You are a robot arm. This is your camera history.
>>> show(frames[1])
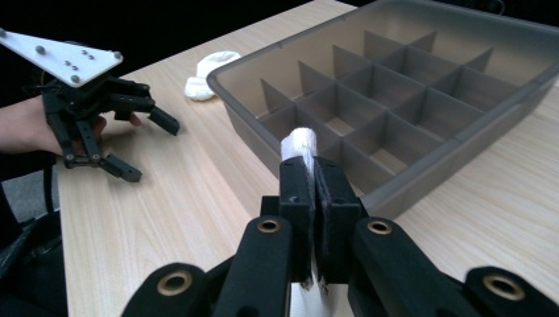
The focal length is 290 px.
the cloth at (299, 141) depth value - 0.13 m
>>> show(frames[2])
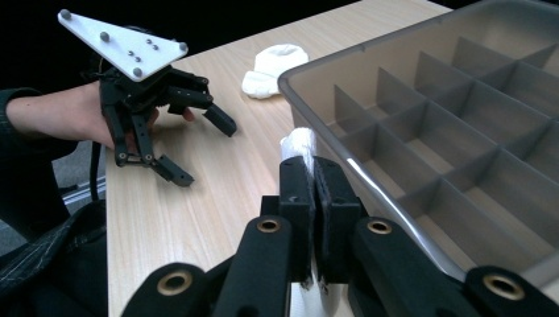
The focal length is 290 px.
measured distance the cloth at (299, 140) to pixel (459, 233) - 0.17 m
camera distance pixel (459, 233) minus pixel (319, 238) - 0.13 m
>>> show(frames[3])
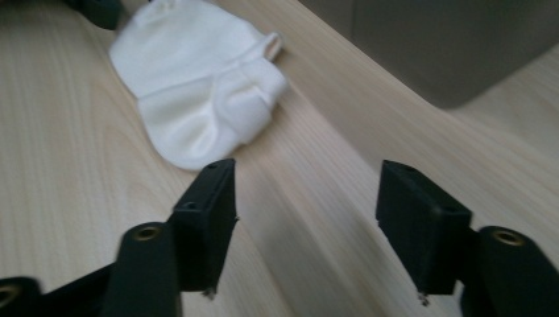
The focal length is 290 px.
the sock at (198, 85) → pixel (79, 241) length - 0.09 m
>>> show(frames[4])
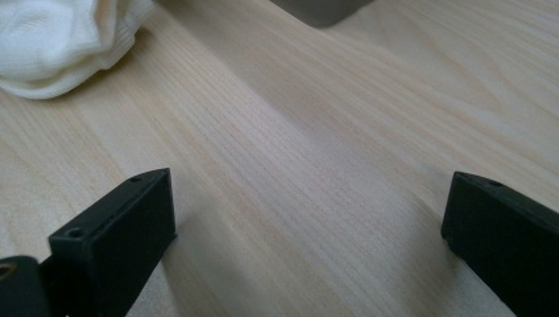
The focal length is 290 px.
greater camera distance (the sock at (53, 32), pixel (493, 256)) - The sock at (53, 32)
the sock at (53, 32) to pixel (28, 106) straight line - 0.03 m
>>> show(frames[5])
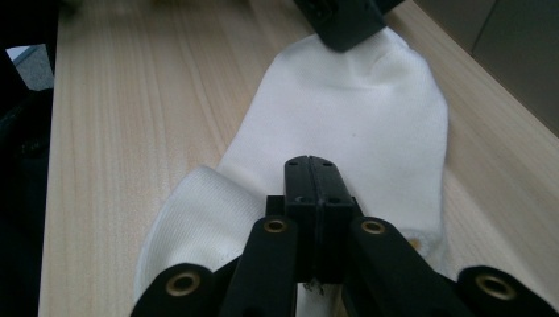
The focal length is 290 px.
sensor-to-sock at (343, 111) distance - 0.12 m
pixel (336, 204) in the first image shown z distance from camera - 0.07 m
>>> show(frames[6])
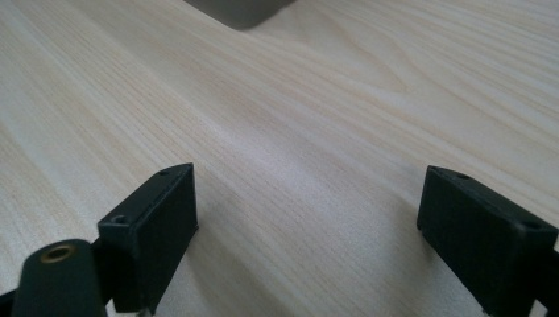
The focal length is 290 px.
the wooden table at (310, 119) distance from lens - 0.12 m
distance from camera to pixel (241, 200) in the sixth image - 0.11 m
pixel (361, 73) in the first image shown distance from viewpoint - 0.34 m
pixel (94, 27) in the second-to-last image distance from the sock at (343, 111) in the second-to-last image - 0.19 m
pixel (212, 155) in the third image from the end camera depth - 0.11 m
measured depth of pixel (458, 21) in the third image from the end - 0.15 m
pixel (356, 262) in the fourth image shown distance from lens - 0.09 m
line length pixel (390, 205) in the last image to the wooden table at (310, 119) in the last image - 0.05 m
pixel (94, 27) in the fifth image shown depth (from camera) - 0.20 m
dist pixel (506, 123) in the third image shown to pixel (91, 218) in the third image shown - 0.20 m
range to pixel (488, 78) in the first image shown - 0.30 m
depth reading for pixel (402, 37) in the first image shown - 0.42 m
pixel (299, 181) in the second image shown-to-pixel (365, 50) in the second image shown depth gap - 0.21 m
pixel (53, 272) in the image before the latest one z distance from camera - 0.11 m
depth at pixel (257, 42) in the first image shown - 0.55 m
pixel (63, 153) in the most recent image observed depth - 0.12 m
